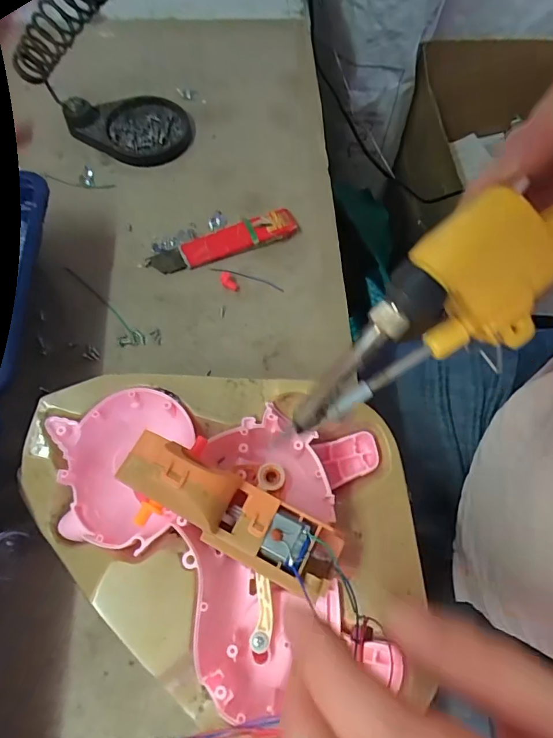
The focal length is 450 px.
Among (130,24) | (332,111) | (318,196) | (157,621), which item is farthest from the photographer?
(332,111)

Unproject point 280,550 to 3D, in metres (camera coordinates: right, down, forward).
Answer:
(0.002, 0.067, 0.165)

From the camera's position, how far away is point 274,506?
17.2 cm

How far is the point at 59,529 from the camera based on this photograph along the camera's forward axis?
0.716 ft

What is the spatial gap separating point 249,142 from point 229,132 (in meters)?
0.02

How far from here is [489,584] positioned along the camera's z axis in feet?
0.89

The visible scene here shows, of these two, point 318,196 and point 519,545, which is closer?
point 519,545

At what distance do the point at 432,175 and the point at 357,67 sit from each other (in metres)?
0.21

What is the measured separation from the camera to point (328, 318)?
11.51 inches

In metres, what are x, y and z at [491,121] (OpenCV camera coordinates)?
(0.401, -0.461, 0.838)

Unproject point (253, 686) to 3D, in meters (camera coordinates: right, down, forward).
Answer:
(-0.010, 0.135, 0.192)

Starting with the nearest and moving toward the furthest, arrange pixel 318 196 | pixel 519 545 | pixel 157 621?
pixel 157 621 → pixel 519 545 → pixel 318 196

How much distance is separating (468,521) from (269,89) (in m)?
0.37

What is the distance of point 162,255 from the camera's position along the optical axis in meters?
0.31

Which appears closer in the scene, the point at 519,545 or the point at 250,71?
the point at 519,545

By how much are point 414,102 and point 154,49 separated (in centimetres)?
56.6

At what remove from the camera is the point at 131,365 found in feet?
0.93

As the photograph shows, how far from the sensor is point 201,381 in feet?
0.74

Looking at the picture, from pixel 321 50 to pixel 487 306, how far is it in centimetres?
66.9

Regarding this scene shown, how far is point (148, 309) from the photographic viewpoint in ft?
0.97

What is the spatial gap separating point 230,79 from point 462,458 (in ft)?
1.18

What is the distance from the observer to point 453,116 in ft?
2.70

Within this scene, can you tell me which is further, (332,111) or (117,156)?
(332,111)
